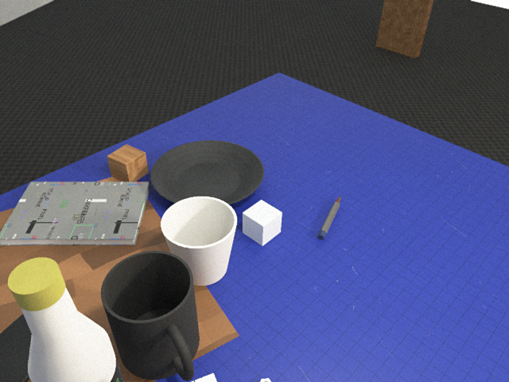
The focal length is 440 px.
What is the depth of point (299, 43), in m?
3.306
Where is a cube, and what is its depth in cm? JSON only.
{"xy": [128, 164], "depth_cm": 69.6}
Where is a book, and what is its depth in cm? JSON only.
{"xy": [77, 214], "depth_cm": 64.4}
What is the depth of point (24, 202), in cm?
66.3
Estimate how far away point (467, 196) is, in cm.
71.2
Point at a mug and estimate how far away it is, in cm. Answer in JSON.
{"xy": [148, 298], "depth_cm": 51.2}
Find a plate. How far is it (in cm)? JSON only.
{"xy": [207, 172], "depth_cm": 74.5}
